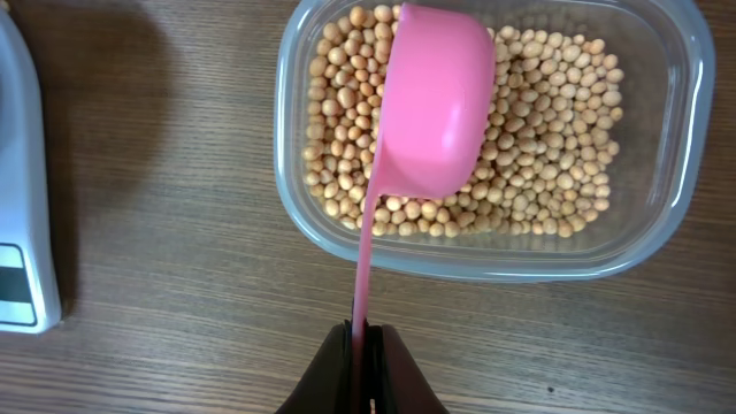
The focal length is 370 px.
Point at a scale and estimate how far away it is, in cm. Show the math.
Location: (29, 291)
Edges: (30, 56), (30, 332)
Size in pixels = 332 - 56 = 276 px
Real size ~ 16.7 cm
Distance from the camera = focal length * real size / size in pixels = 370 * 16.7 / 276 = 22.4 cm
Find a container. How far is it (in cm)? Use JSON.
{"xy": [652, 30], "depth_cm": 13.8}
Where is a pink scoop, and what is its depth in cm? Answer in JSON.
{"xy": [441, 74], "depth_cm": 11.2}
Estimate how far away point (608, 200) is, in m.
0.17
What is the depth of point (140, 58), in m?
0.22
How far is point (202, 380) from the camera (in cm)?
24.4
